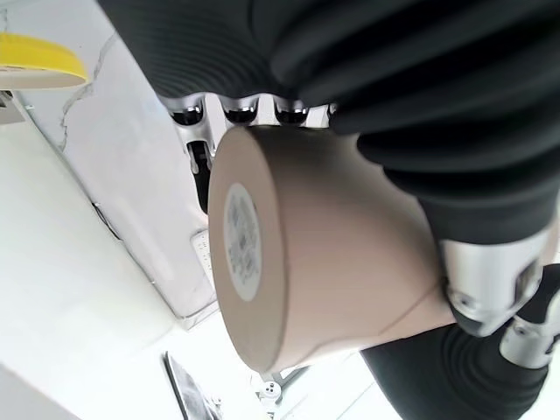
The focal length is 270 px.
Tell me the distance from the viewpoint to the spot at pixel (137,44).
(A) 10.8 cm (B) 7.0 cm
(B) 7.0 cm
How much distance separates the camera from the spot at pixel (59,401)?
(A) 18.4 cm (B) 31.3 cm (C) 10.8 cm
(A) 18.4 cm
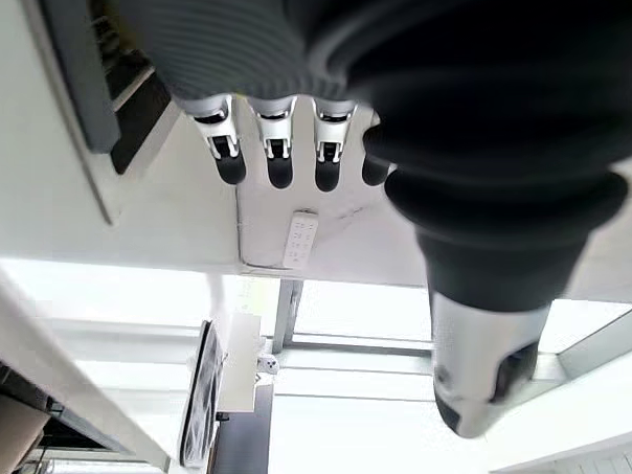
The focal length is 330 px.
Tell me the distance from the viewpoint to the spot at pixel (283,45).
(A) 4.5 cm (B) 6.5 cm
(B) 6.5 cm
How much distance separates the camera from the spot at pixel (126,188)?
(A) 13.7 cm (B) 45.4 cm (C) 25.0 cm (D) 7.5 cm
(C) 25.0 cm
